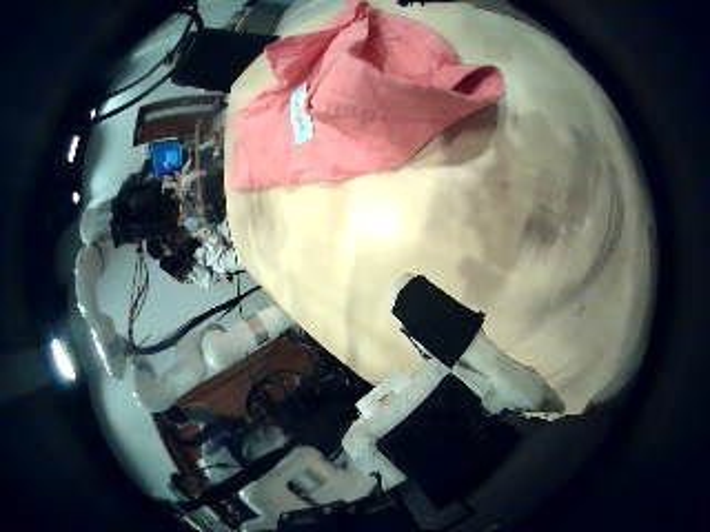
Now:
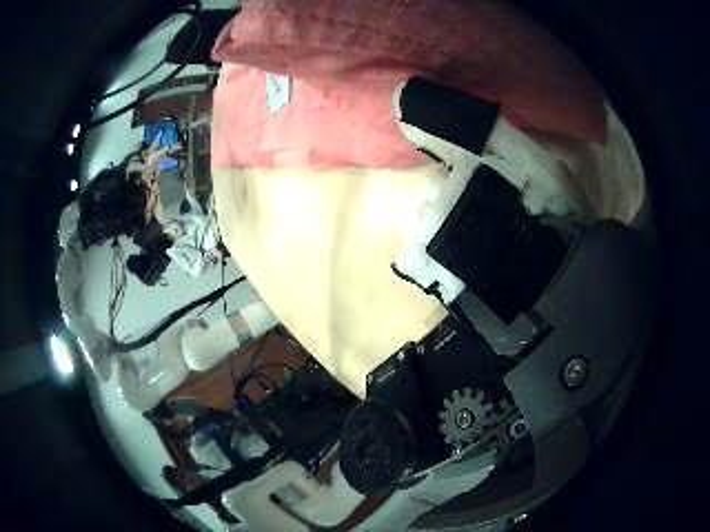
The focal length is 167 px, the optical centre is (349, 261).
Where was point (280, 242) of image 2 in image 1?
[300, 248]
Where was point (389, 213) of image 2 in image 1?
[379, 220]
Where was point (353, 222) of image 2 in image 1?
[358, 227]
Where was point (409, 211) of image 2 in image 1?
[391, 217]
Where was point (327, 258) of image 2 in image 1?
[339, 254]
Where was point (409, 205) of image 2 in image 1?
[391, 213]
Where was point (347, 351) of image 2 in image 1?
[356, 331]
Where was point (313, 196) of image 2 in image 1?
[329, 211]
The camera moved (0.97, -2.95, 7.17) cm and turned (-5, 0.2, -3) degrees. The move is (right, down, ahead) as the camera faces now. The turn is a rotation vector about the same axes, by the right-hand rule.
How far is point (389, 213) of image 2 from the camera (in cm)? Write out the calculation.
Same point in image 1: (379, 220)
Lens distortion: small
Without the rotation = (379, 220) rotated by (5, -0.2, 3) degrees = (382, 206)
Parallax in x = 382 − 389 = -7 px, too small to triangulate
Depth ≈ 11.4 cm
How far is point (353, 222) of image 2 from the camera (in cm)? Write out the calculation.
Same point in image 1: (358, 227)
Lens distortion: small
Without the rotation = (358, 227) rotated by (5, -0.2, 3) degrees = (360, 212)
Parallax in y = 212 − 222 = -10 px
Pixels from centre = 212 − 261 = -49 px
Depth = (focal length × move down − pixels from centre × move ahead) / parallax = (167 × (-2.95) − (-49) × 7.17) / (-10) = (-492.65 − (-351.33)) / (-10) = -141.32 / (-10) = 14.1 cm
